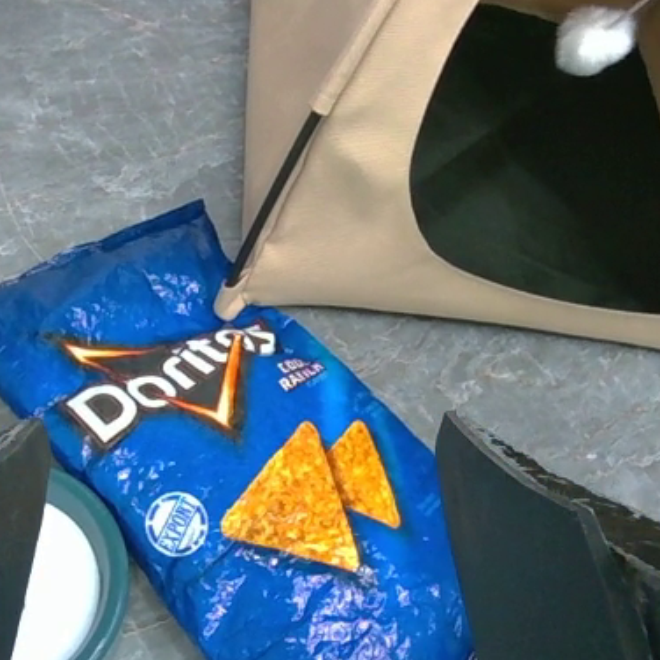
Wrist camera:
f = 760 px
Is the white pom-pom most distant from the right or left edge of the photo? Left.
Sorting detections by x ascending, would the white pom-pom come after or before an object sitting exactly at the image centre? After.
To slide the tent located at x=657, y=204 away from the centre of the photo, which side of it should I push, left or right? Left.
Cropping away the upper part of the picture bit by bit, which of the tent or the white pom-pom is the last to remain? The tent.
